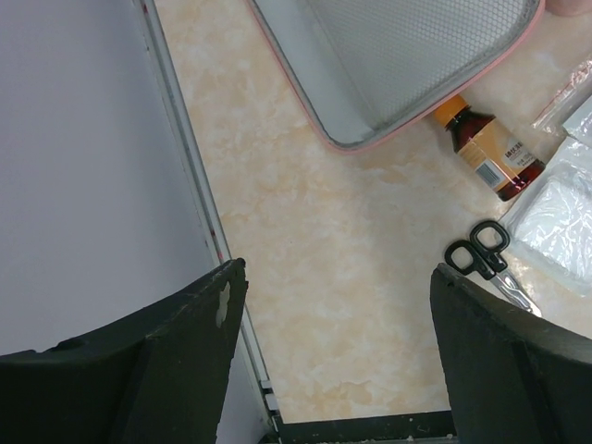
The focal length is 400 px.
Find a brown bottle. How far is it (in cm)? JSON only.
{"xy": [508, 168], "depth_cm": 32.3}
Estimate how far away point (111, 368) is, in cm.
6.3
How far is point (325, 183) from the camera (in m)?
0.423
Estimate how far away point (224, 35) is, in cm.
43.9
